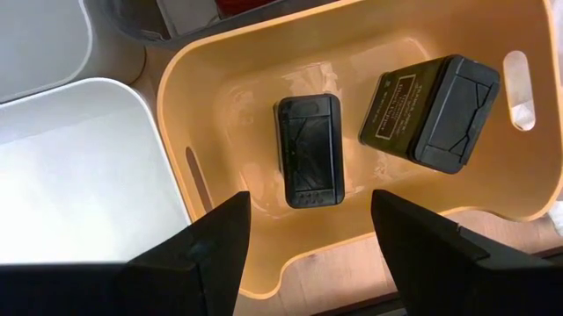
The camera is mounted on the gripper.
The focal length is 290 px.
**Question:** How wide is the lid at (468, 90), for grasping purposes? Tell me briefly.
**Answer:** 1.2 inches or so.

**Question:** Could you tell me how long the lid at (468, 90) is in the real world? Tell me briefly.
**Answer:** It comes to about 2.2 inches.

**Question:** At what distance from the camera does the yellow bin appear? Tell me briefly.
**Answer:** Roughly 8.2 inches.

